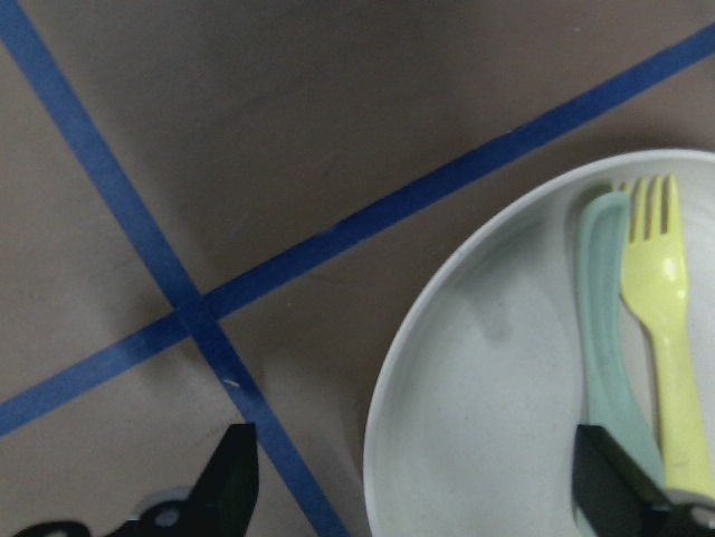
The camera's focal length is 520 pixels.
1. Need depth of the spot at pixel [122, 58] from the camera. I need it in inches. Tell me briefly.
Depth: 6.6 in.
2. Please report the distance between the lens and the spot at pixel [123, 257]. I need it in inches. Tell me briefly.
Roughly 7.1 in from the viewpoint.
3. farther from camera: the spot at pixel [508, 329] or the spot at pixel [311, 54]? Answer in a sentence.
That would be the spot at pixel [508, 329].
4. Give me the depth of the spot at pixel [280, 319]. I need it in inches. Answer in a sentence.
The spot at pixel [280, 319] sits about 7.6 in away.
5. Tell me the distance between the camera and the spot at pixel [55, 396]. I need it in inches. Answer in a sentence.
It's roughly 7.3 in from the lens.
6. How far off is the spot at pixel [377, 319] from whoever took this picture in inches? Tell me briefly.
Approximately 7.8 in.
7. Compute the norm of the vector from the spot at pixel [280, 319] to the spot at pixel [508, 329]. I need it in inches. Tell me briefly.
approx 3.5 in
